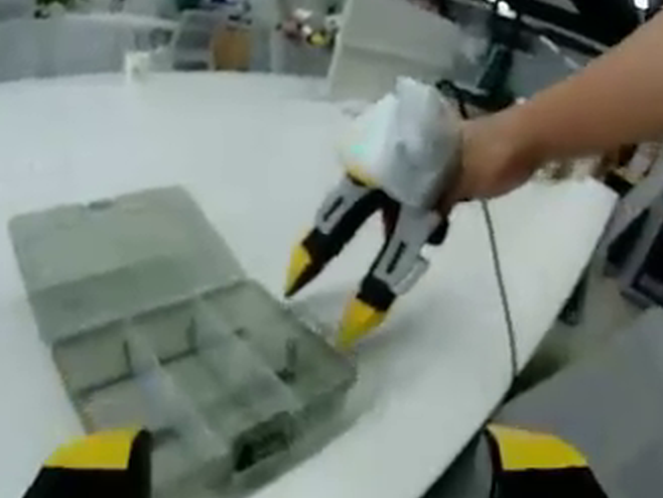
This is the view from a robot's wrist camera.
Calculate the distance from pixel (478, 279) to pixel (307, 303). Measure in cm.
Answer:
24.4cm
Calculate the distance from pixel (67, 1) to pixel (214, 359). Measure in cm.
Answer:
348.9cm
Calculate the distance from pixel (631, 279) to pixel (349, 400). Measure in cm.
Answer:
291.3cm
